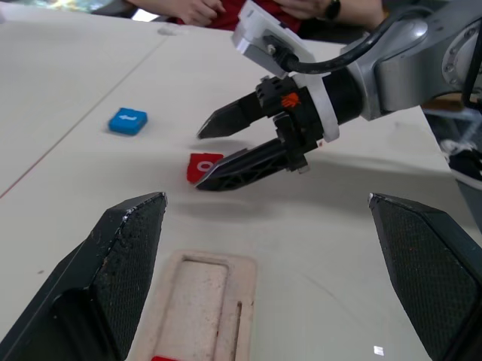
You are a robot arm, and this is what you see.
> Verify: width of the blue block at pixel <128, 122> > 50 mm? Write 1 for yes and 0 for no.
0
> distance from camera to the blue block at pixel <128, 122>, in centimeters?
30.1
